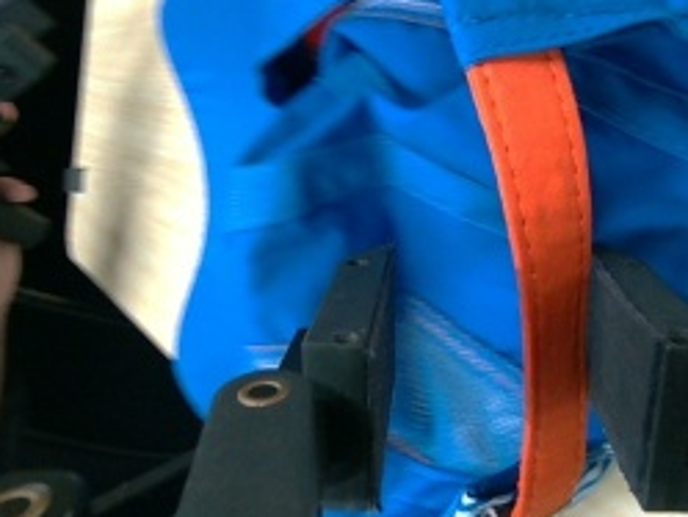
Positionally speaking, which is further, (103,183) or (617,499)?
(103,183)

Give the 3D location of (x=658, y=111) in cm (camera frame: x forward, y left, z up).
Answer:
(9.5, -5.4, 2.5)

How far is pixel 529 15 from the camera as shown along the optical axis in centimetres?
8.6

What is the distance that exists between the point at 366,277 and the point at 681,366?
1.90 inches

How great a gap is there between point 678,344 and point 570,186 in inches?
1.20

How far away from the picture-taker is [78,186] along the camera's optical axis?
19.79 inches

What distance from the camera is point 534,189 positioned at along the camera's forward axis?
0.086 meters

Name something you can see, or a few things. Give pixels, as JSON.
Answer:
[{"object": "blue cap", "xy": [432, 175]}]

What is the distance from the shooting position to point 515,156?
0.281 feet

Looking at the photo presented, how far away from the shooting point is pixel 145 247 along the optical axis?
387 mm

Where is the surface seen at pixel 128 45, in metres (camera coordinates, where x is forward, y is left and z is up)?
(0.425, 0.141, 0.142)

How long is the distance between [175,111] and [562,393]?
309mm

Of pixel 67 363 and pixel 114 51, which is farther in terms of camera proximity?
pixel 67 363

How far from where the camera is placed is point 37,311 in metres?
0.503

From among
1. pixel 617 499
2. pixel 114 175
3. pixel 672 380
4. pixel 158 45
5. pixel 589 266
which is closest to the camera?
pixel 672 380

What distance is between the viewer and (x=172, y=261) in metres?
0.351

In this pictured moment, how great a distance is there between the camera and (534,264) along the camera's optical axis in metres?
0.088

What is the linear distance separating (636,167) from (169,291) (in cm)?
29.6
